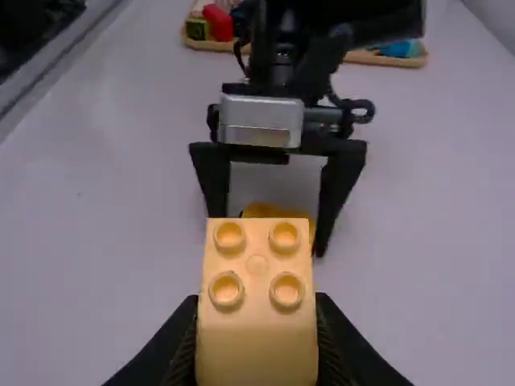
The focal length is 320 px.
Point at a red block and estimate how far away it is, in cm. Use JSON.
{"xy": [220, 20], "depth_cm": 45.1}
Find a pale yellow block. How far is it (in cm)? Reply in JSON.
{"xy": [256, 331], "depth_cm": 8.3}
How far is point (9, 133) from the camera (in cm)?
31.6
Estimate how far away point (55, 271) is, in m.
0.227
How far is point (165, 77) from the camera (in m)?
0.405
